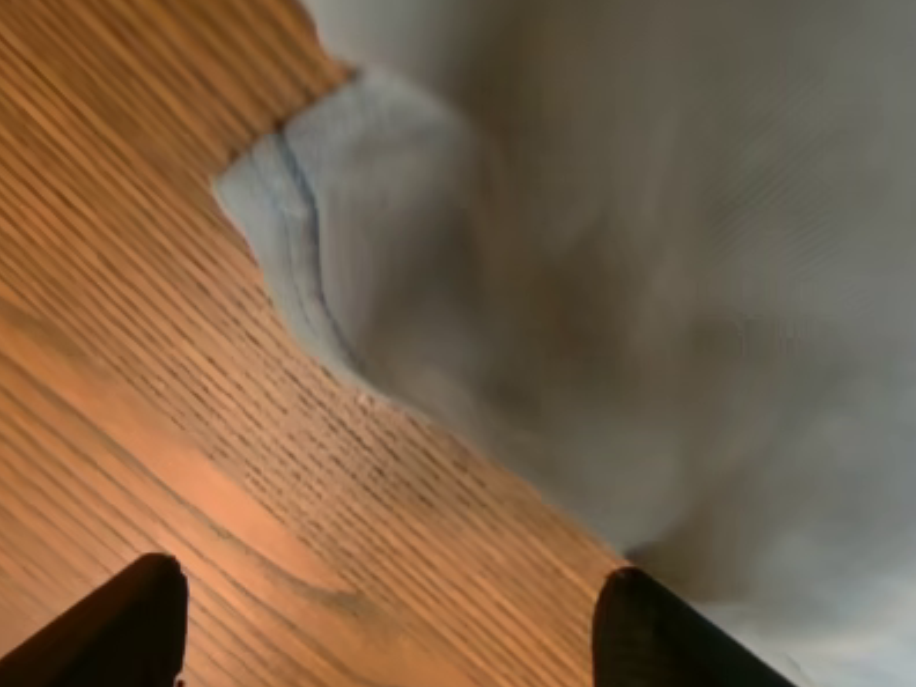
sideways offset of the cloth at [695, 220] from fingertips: right: 1.8in
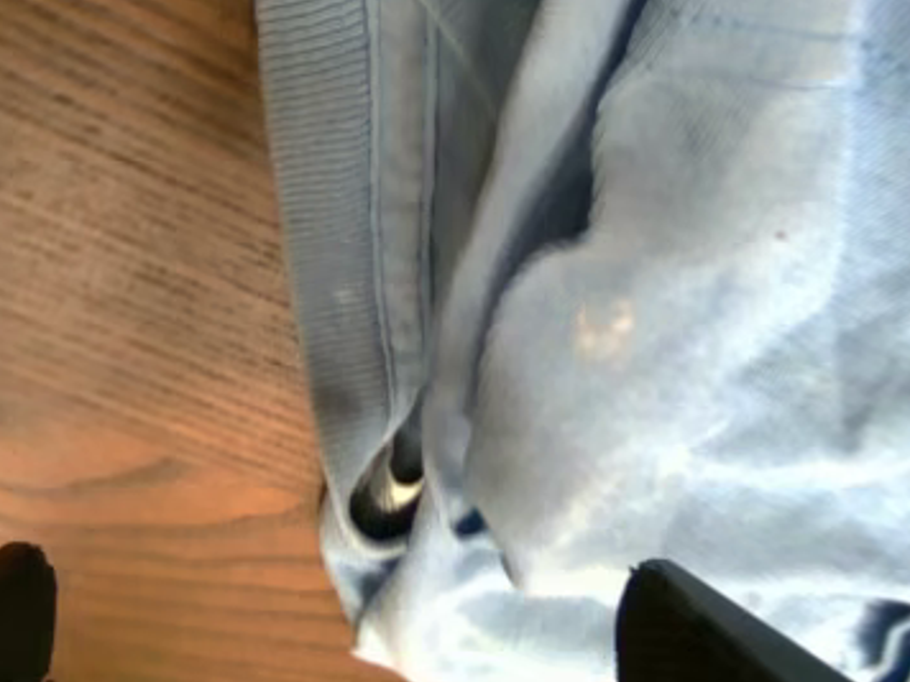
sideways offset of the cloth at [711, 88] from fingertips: right: 1.9in
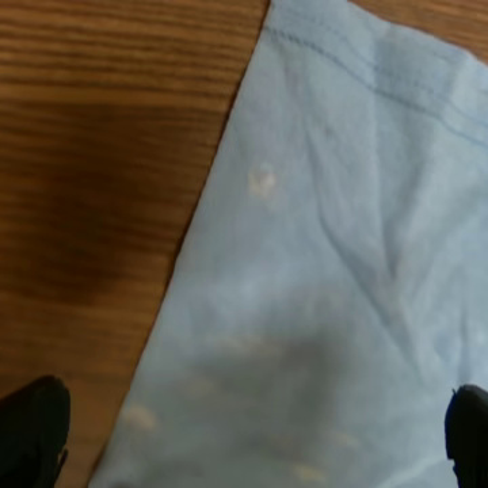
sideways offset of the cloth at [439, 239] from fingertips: right: 2.4in
